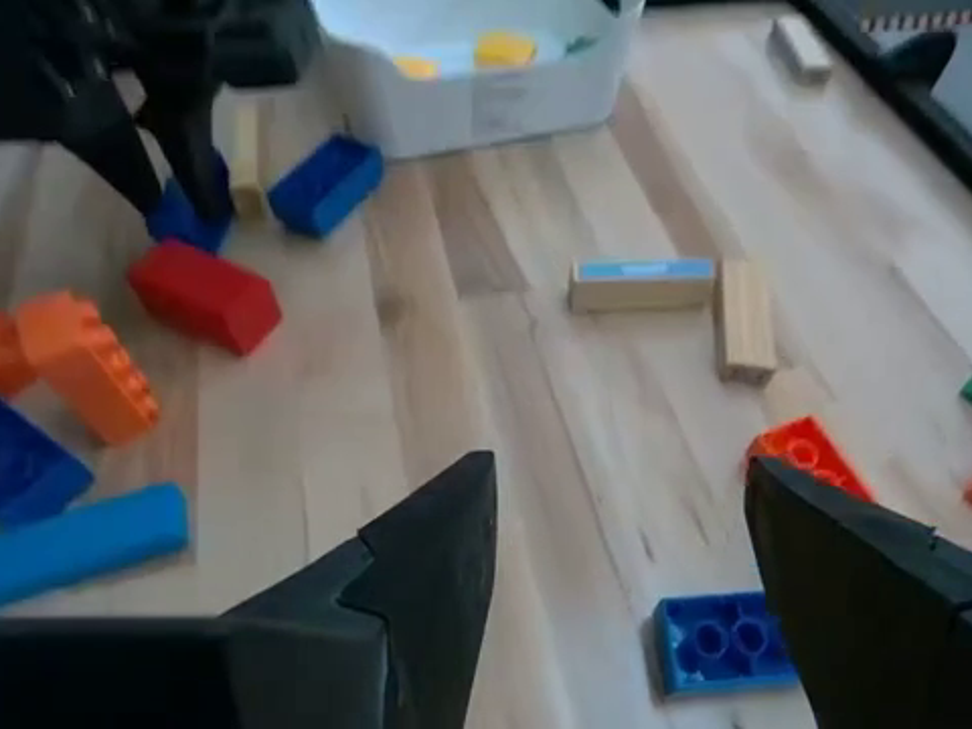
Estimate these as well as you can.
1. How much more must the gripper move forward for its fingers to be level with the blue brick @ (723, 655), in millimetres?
93
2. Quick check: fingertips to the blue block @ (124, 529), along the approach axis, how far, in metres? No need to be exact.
0.12
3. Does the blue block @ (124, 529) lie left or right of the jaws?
left
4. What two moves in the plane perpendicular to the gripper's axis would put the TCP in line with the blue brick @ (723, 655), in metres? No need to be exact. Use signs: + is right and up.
+0.05, -0.13
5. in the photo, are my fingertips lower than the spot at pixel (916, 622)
no
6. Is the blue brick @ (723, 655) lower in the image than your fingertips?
yes
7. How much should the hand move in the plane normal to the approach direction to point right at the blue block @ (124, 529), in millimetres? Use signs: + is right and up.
-184, -92
